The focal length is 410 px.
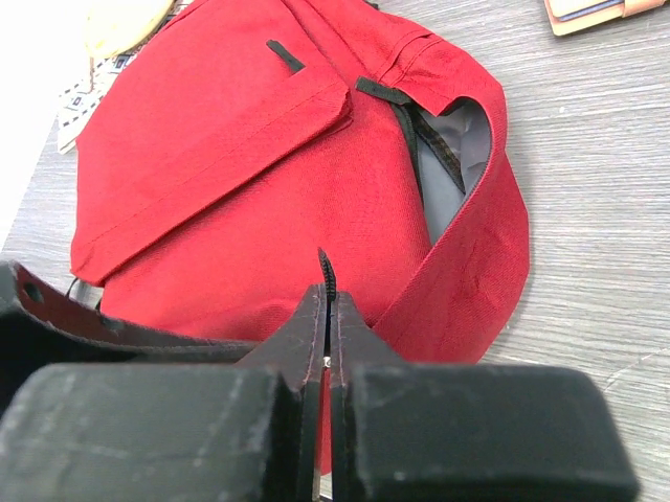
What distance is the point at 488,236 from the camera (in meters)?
0.236

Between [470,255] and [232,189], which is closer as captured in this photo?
[470,255]

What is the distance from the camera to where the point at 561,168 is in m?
0.270

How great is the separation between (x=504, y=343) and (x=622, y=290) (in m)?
0.073

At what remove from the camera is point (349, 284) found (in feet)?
0.798

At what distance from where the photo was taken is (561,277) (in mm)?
251

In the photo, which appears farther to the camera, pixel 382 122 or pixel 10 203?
pixel 10 203

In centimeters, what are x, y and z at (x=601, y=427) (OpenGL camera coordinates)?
(2.1, -1.4, -3.2)

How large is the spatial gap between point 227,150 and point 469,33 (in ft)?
0.721

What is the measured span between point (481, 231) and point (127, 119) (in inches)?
12.04

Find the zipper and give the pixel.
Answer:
(326, 267)

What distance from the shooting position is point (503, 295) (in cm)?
23.5

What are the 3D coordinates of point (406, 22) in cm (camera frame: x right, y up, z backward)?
(5.1, 16.6, -29.6)

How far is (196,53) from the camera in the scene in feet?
1.138

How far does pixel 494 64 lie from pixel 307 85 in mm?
150

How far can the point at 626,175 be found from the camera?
0.822 ft

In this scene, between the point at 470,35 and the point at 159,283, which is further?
the point at 470,35

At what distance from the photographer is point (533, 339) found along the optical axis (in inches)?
9.78
